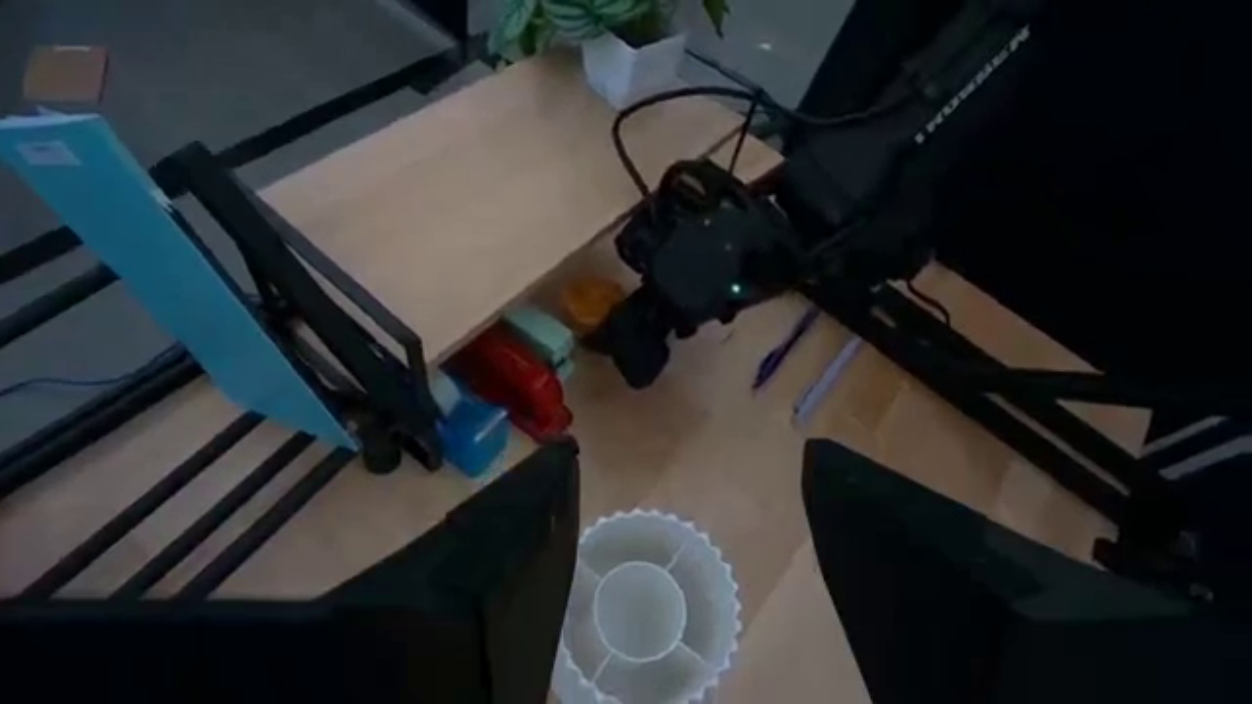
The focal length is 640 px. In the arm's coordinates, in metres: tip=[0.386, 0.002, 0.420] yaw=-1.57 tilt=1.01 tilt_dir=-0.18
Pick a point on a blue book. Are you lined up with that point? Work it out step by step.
Blue book: pixel (63, 149)
Going straight down, the gripper lands: below the picture
Offset right in the picture: about -0.246 m
Offset up in the picture: about 0.204 m
Picture right, in the arm's axes = (cos(yaw), sin(yaw)) = (cos(-1.57), sin(-1.57)) = (0.001, -1.000)
Picture up, in the arm's axes = (-sin(yaw), cos(yaw)) = (1.000, 0.001)
Move = offset right * picture right + offset up * picture up = -0.246 * (0.001, -1.000) + 0.204 * (1.000, 0.001) = (0.204, 0.246) m
Goal = tip + move = (0.386, 0.002) + (0.204, 0.246) = (0.590, 0.248) m
Distance to move = sqrt(0.204^2 + 0.246^2) = 0.320 m
Lined up (within 0.02 m)? 0.320 >= 0.02, so no
